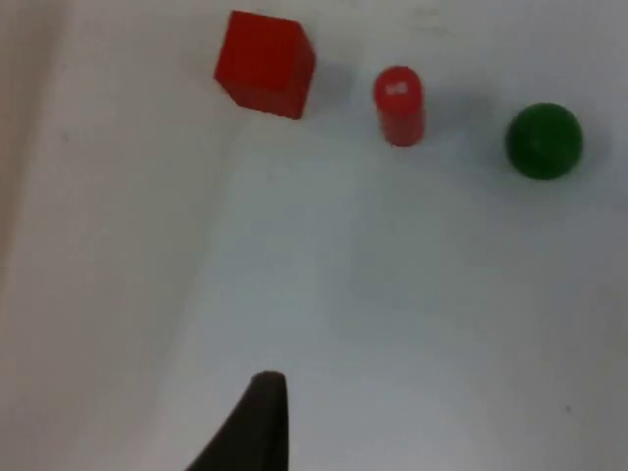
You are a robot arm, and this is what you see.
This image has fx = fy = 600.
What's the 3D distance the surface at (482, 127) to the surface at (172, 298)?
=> Around 23.7 centimetres, point to point.
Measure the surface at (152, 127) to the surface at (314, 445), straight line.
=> Estimated: 25.3 centimetres.
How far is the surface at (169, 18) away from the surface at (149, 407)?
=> My estimate is 28.7 centimetres.
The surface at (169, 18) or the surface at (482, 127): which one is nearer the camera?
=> The surface at (482, 127), I think.
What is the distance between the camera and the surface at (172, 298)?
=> 41.1 centimetres.
